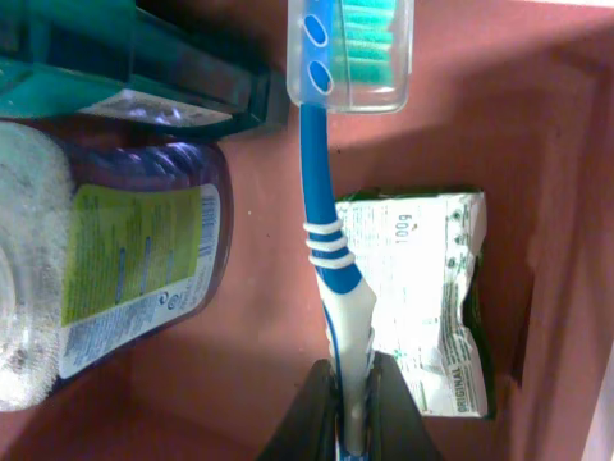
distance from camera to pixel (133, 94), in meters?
about 0.104 m
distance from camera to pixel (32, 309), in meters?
about 0.111 m
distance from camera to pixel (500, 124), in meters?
about 0.162 m
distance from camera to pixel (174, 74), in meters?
about 0.115 m
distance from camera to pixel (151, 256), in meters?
about 0.148 m
